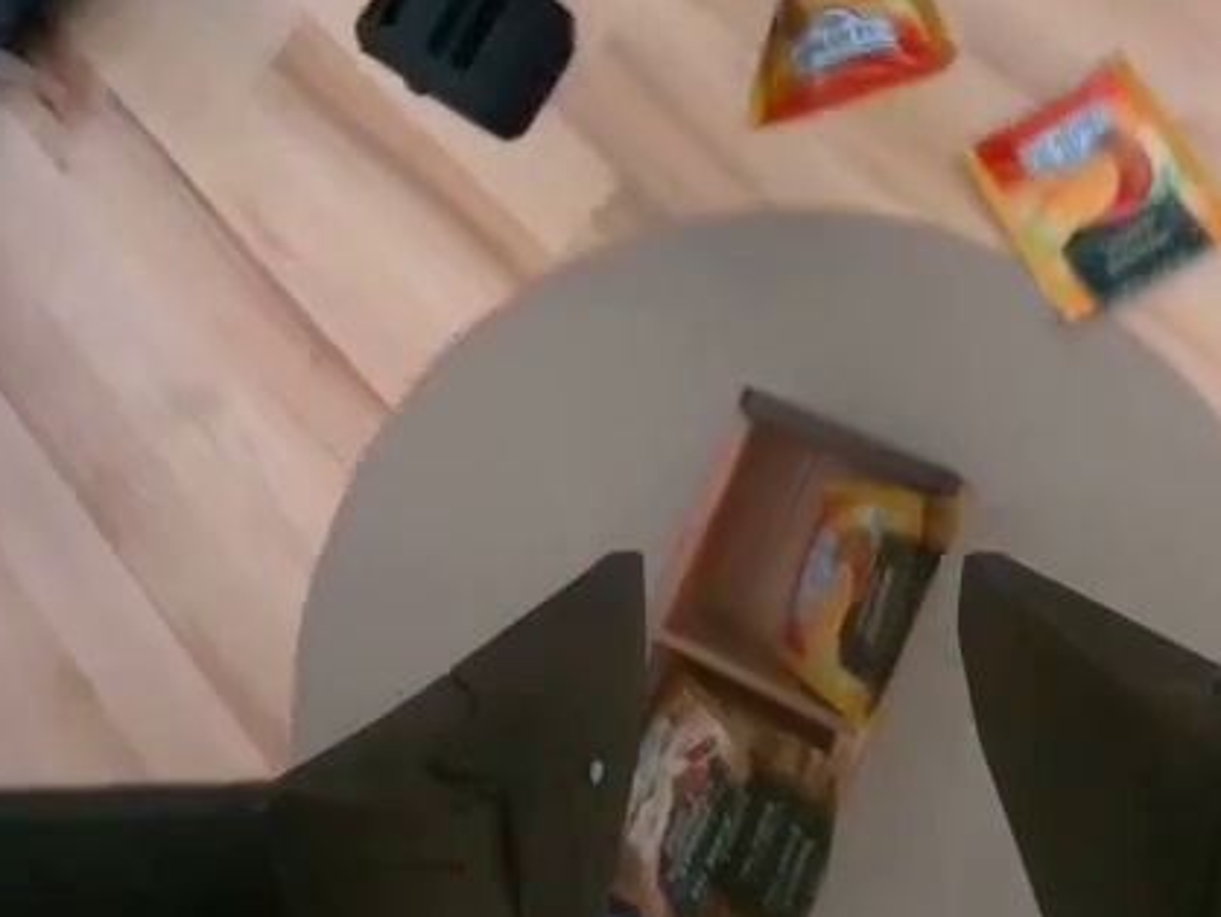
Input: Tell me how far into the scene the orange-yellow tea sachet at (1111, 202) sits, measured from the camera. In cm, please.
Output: It's 32.4cm away.
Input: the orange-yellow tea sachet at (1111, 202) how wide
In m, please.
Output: Looks like 0.064m.
